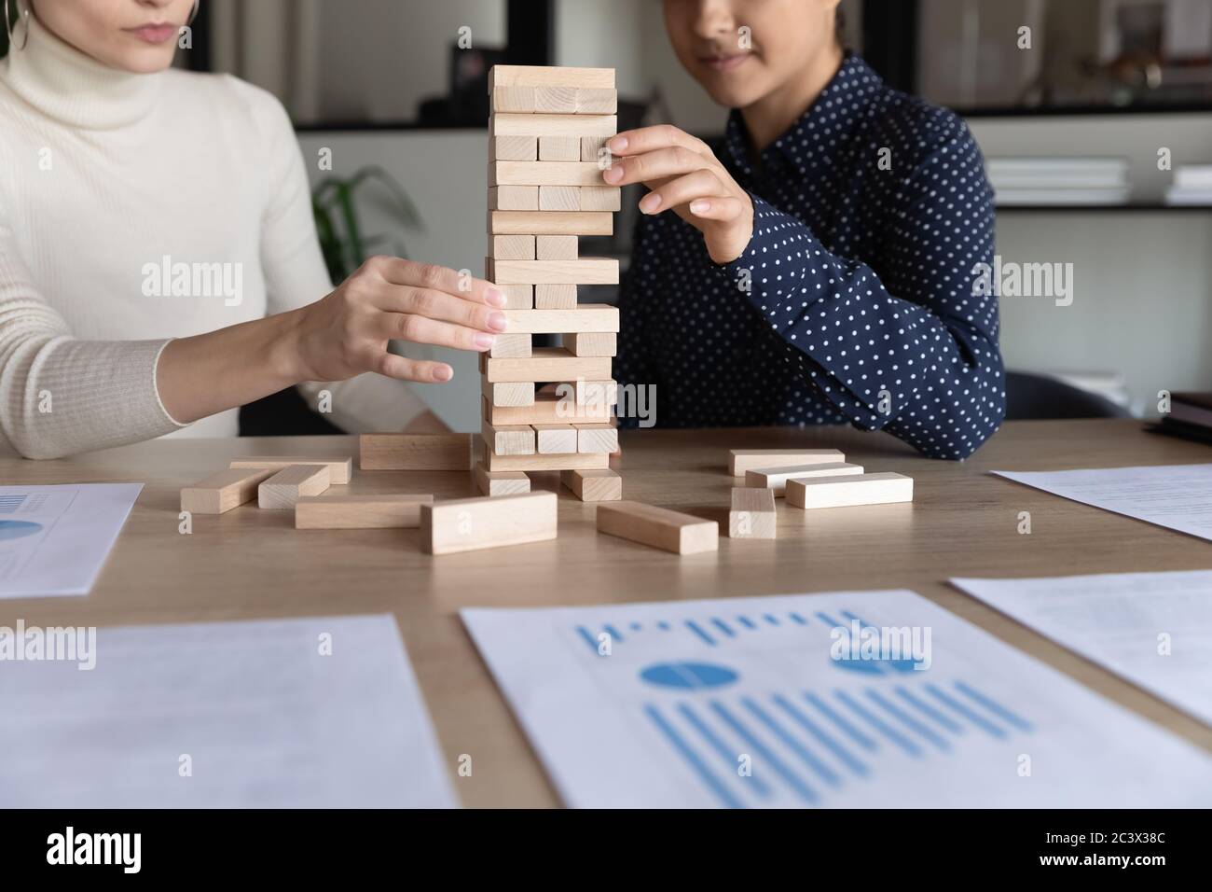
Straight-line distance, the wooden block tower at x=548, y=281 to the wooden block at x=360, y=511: 7.0 inches.
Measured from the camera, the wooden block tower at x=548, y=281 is 42.1 inches away.
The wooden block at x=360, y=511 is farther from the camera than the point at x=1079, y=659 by 7.0 inches.
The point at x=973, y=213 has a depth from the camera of 51.8 inches.
